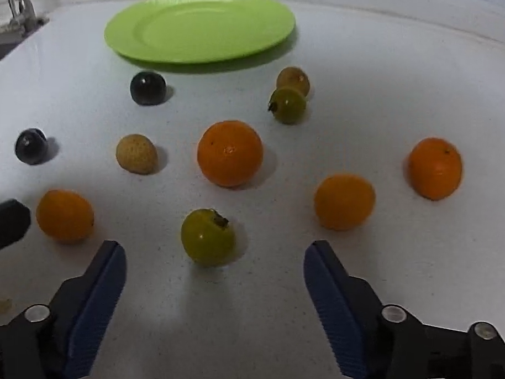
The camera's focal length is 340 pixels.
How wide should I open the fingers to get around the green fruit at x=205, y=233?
2.7cm

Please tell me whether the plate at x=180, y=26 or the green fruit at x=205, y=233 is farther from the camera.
The plate

